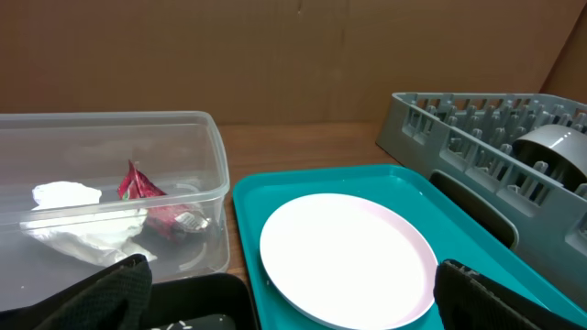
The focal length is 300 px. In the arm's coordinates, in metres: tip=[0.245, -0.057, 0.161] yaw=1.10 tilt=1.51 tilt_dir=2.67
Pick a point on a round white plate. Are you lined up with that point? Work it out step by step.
Round white plate: pixel (349, 259)
Where the gripper would land, going straight down: below the image
Offset right in the image ≈ 0.080 m
Offset up in the image ≈ 0.163 m
Image right, in the arm's axes = (cos(yaw), sin(yaw)) = (cos(1.10), sin(1.10)) = (0.454, 0.891)
Image up, in the arm's axes = (-sin(yaw), cos(yaw)) = (-0.891, 0.454)
Move = offset right × image right + offset up × image up = 0.080 × (0.454, 0.891) + 0.163 × (-0.891, 0.454) = (-0.109, 0.145) m
Goal = tip + move = (0.245, -0.057) + (-0.109, 0.145) = (0.136, 0.088) m
Length of the move = √((-0.109)² + 0.145²) = 0.181 m
Lined up (within 0.02 m)? 0.181 ≥ 0.02, so no
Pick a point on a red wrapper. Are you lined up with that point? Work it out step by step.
Red wrapper: pixel (171, 219)
Where the gripper would land, going straight down: below the image
Offset right in the image ≈ -0.091 m
Offset up in the image ≈ 0.126 m
Image right, in the arm's axes = (cos(yaw), sin(yaw)) = (cos(1.10), sin(1.10)) = (0.454, 0.891)
Image up, in the arm's axes = (-sin(yaw), cos(yaw)) = (-0.891, 0.454)
Move = offset right × image right + offset up × image up = -0.091 × (0.454, 0.891) + 0.126 × (-0.891, 0.454) = (-0.154, -0.024) m
Goal = tip + move = (0.245, -0.057) + (-0.154, -0.024) = (0.091, -0.081) m
Length of the move = √((-0.154)² + (-0.024)²) = 0.156 m
Lined up (within 0.02 m)? 0.156 ≥ 0.02, so no
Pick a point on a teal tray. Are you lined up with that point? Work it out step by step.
Teal tray: pixel (388, 184)
Where the gripper would land, going straight down: below the image
Offset right in the image ≈ 0.168 m
Offset up in the image ≈ 0.330 m
Image right, in the arm's axes = (cos(yaw), sin(yaw)) = (cos(1.10), sin(1.10)) = (0.454, 0.891)
Image up, in the arm's axes = (-sin(yaw), cos(yaw)) = (-0.891, 0.454)
Move = offset right × image right + offset up × image up = 0.168 × (0.454, 0.891) + 0.330 × (-0.891, 0.454) = (-0.218, 0.300) m
Goal = tip + move = (0.245, -0.057) + (-0.218, 0.300) = (0.027, 0.243) m
Length of the move = √((-0.218)² + 0.300²) = 0.371 m
Lined up (within 0.02 m)? 0.371 ≥ 0.02, so no
